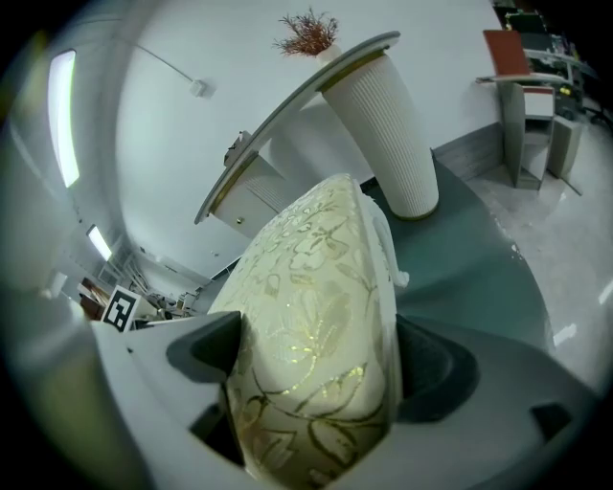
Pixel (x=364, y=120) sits 38.4 centimetres from the camera.
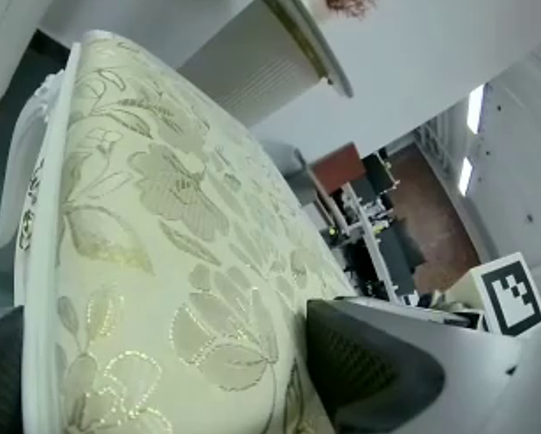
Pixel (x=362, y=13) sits 64.3 centimetres from the camera.
